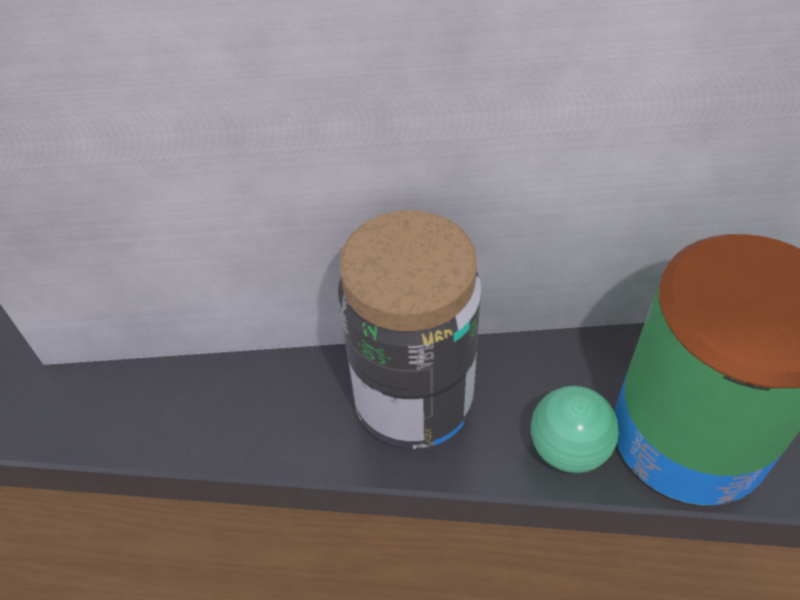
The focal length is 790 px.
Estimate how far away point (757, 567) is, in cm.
128.2
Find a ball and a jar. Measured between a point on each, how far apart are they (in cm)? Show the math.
Ball: pixel (574, 429), depth ≈ 34.8 cm
Jar: pixel (410, 325), depth ≈ 30.5 cm
Gap across the image ≈ 8.7 cm
Depth gap = 34.8 − 30.5 = 4.3 cm
Distance = √(gap across the image² + depth gap²) = √(8.7² + 4.3²) = 9.7 cm
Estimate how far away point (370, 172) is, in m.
0.330
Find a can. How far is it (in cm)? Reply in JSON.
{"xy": [715, 371], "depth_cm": 28.5}
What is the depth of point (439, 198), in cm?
34.5
